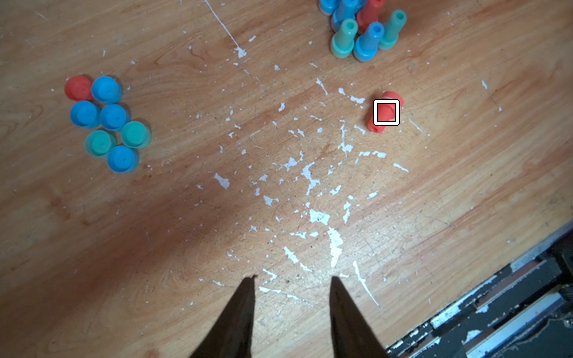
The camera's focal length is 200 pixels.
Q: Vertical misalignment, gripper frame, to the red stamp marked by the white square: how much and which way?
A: Nudge it 4.5 cm up.
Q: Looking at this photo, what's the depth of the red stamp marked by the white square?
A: About 21.9 cm from the camera.
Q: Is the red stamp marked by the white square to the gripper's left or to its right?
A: Should be right.
